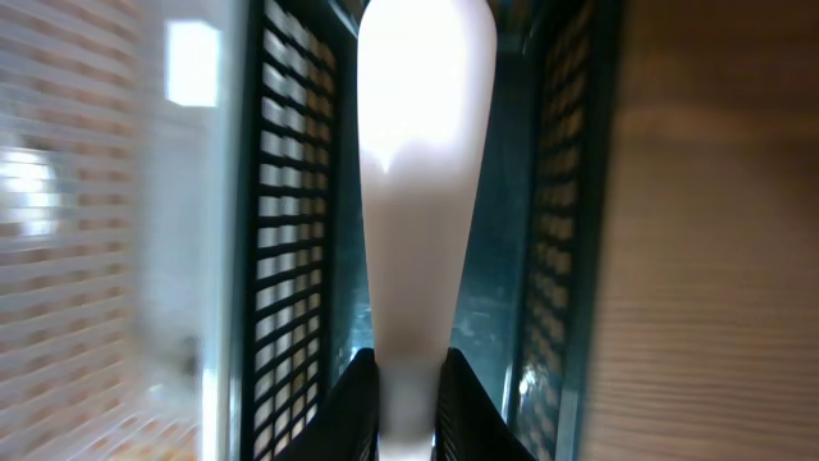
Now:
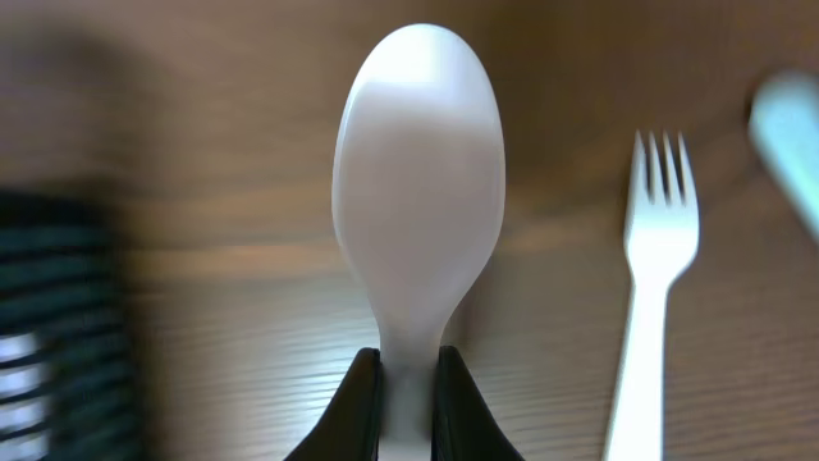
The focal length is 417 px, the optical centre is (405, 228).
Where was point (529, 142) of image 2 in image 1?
out of view
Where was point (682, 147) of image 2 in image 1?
out of view
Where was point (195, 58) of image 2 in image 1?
out of view
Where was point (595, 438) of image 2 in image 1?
out of view
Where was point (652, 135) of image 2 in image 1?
out of view
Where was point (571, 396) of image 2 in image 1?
out of view
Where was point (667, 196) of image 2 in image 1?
out of view
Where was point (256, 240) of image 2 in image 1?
[673, 97]
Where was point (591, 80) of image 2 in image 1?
out of view
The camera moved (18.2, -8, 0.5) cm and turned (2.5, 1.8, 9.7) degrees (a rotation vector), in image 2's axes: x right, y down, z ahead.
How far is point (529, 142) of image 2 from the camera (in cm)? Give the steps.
Match in image 1: out of view, so can't triangulate
Estimated depth ~ 18.1 cm
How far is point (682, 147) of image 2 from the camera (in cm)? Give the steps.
Match in image 1: out of view, so can't triangulate
Estimated depth ~ 17.3 cm
